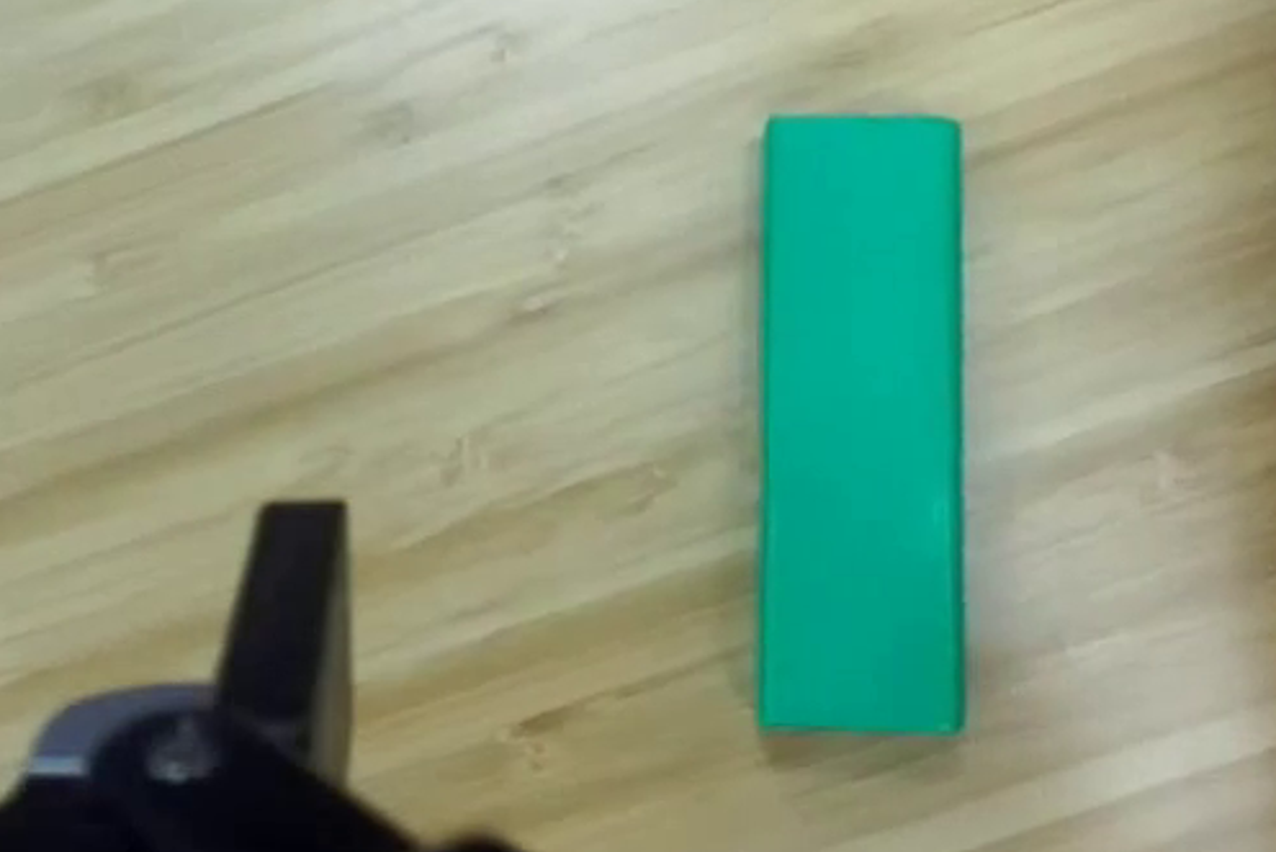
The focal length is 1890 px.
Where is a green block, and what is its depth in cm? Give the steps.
Pixel: (860, 171)
Edges: (860, 117), (860, 729)
Apparent size = 729 - 117 = 612 px
True size: about 9.0 cm
Distance = focal length * true size / apparent size = 1890 * 9.0 / 612 = 27.8 cm
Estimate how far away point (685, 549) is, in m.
0.294
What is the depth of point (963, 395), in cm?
27.9
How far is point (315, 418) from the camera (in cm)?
30.0
